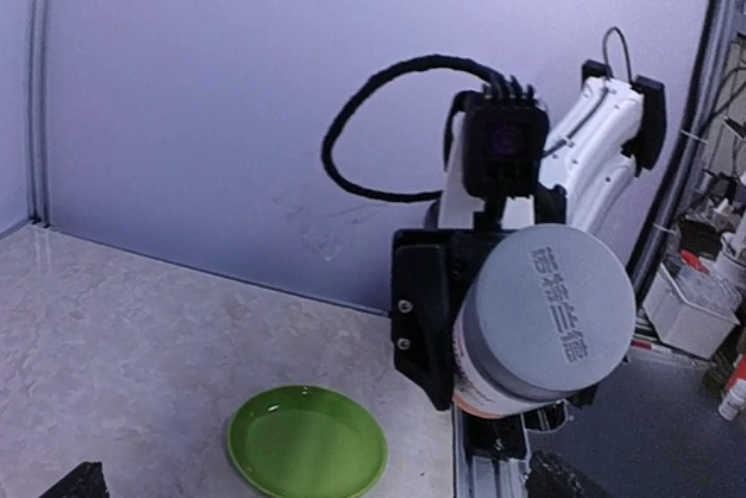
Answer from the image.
Starting from the middle of the photo, should the arm slide left or right to touch the gray cap near x=548, y=317?

right

Should an alarm that triggers when the gray cap near x=548, y=317 is left of the gripper in the camera view stay silent?

yes

